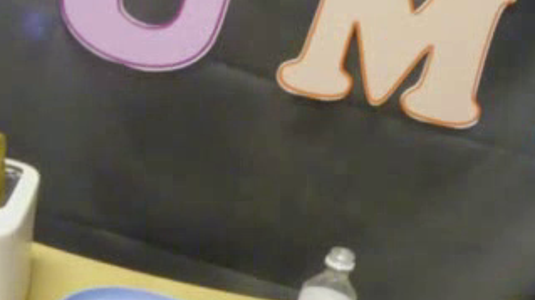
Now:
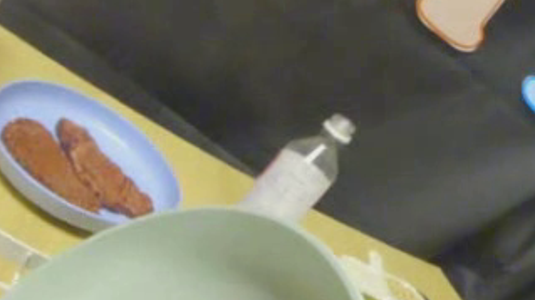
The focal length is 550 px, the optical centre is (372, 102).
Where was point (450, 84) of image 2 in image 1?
[467, 160]
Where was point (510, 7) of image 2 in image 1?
[492, 70]
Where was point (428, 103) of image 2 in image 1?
[453, 185]
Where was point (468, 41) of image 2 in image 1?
[466, 117]
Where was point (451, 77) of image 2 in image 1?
[466, 154]
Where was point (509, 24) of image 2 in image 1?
[498, 85]
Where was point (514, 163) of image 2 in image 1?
out of view
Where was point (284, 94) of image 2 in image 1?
[317, 225]
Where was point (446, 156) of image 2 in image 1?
[499, 225]
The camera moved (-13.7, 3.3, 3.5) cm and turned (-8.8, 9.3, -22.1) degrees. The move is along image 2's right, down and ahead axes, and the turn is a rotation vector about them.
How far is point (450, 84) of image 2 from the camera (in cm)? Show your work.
Match in image 1: (467, 160)
Lens distortion: too large to triangulate
Depth ≈ 88.2 cm
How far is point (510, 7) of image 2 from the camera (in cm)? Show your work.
Match in image 1: (492, 70)
Lens distortion: too large to triangulate
Depth ≈ 87.3 cm
